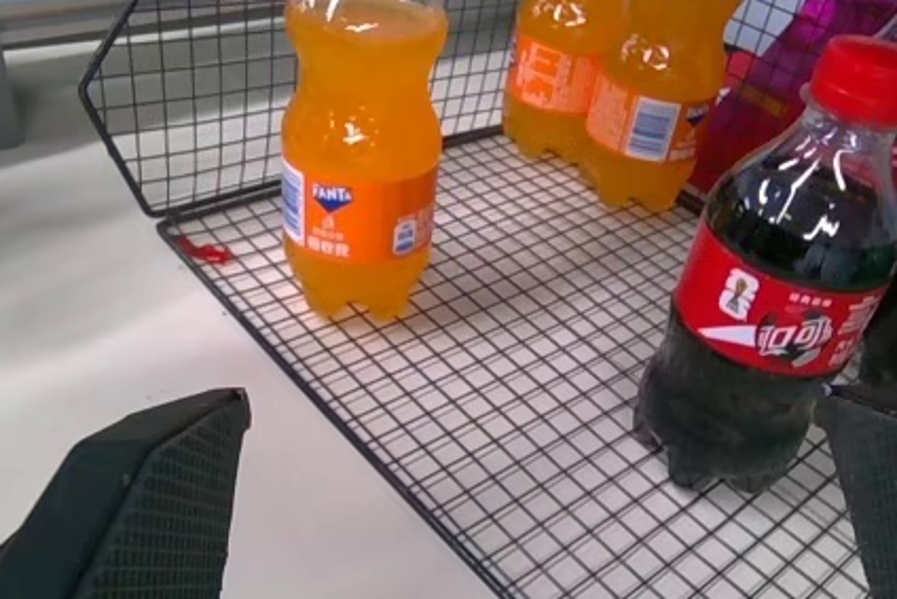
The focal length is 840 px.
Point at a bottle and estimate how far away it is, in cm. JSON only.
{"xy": [364, 17], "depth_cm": 28.3}
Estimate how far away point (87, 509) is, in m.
0.068
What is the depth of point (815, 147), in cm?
24.3
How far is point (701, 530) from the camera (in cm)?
29.5
